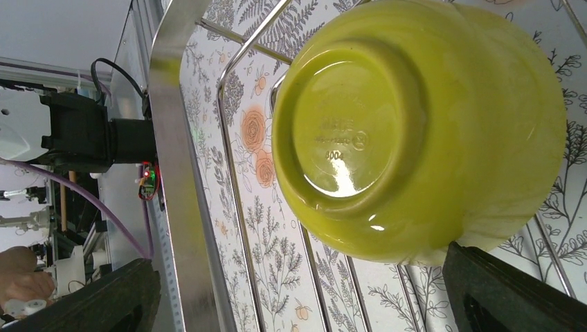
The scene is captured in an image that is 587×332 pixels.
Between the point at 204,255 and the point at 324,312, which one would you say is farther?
the point at 324,312

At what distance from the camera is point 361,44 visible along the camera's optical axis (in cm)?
9.1

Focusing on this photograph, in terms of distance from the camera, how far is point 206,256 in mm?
125

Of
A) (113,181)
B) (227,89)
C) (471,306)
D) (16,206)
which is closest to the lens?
(471,306)

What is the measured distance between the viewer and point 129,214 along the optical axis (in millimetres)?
584

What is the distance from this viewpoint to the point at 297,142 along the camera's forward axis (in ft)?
0.379

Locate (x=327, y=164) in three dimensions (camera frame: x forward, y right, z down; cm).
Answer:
(10.5, 1.2, -0.2)

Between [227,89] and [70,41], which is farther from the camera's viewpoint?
[70,41]

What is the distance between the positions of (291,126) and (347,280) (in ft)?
0.416

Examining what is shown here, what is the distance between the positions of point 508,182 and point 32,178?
13.187 feet

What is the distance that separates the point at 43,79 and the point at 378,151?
0.795 meters

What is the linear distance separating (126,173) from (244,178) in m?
0.428

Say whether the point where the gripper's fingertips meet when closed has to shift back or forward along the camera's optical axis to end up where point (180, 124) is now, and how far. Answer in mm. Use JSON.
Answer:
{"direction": "forward", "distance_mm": 43}

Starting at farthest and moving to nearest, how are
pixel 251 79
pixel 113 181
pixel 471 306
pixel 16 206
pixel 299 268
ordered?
pixel 16 206, pixel 113 181, pixel 251 79, pixel 299 268, pixel 471 306

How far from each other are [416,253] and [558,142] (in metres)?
0.060

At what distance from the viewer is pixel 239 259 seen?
29.8cm

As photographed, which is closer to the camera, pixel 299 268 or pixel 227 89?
pixel 299 268

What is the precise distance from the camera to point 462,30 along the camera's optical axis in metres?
0.083

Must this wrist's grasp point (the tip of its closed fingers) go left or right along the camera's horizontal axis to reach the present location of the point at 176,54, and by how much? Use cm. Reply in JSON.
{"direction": "left", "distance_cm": 5.7}

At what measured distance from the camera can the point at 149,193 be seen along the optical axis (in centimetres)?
43.4

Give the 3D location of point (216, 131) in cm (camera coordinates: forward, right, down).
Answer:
(32.7, -8.6, -4.1)

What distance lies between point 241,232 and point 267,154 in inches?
3.40

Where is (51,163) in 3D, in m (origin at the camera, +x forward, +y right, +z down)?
(0.339, -0.281, -0.006)

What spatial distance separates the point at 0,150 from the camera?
0.951 ft

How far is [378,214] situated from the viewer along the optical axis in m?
0.091

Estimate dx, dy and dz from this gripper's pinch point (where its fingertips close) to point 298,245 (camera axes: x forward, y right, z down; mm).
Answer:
(137, 1, 26)

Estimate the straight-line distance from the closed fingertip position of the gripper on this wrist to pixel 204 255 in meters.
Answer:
0.050
